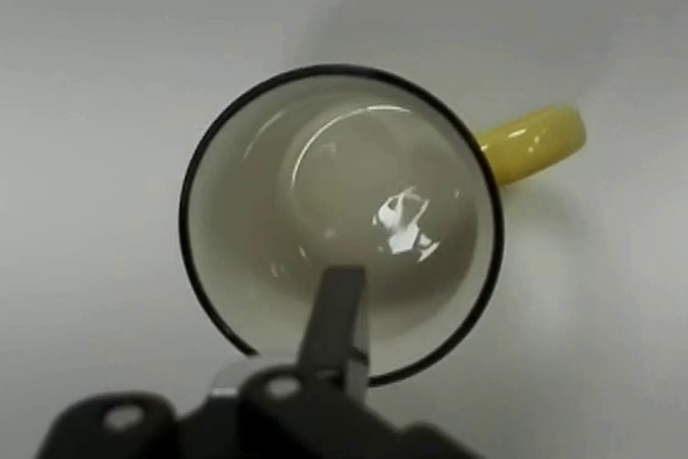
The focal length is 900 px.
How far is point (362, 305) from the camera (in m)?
0.144
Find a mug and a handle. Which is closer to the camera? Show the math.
Mug: at (344, 174), depth ~ 32.4 cm
Handle: at (534, 141), depth ~ 28.0 cm
Compare the depths: 28.0 < 32.4
Closer to the camera: handle
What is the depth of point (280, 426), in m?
0.107
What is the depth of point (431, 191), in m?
0.321
